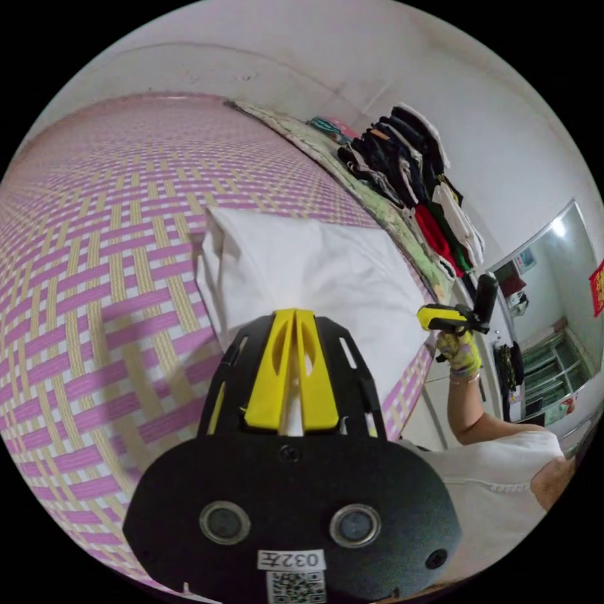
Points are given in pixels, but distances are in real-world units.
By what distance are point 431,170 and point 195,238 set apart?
1190 mm

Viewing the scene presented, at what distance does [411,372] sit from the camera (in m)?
0.33

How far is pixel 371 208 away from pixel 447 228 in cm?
32.1

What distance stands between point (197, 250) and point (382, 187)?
93.1 centimetres

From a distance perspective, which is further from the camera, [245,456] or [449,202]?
[449,202]

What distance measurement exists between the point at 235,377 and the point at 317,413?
3.9 centimetres

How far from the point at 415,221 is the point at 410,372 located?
0.66m

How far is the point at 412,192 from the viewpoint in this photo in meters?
0.82

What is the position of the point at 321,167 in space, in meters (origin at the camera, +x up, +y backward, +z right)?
(0.633, -0.728, 0.091)

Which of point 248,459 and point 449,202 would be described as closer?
point 248,459

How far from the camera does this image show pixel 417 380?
329 millimetres

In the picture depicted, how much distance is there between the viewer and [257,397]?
6.6cm

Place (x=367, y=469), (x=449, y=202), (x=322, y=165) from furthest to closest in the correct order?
(x=322, y=165) → (x=449, y=202) → (x=367, y=469)

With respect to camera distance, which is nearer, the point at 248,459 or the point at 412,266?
the point at 248,459

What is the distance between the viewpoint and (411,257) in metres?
0.60

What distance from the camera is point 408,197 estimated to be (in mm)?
842

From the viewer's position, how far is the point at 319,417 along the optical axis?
0.06 metres

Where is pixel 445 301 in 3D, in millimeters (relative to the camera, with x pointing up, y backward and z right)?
(10, -610, 580)

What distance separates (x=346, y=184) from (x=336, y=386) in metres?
0.83

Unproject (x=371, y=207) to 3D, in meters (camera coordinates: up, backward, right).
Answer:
(0.378, -0.649, 0.276)

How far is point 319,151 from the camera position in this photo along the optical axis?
2.489ft

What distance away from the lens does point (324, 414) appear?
0.202ft

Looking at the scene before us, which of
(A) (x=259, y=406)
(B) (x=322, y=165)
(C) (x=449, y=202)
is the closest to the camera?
(A) (x=259, y=406)
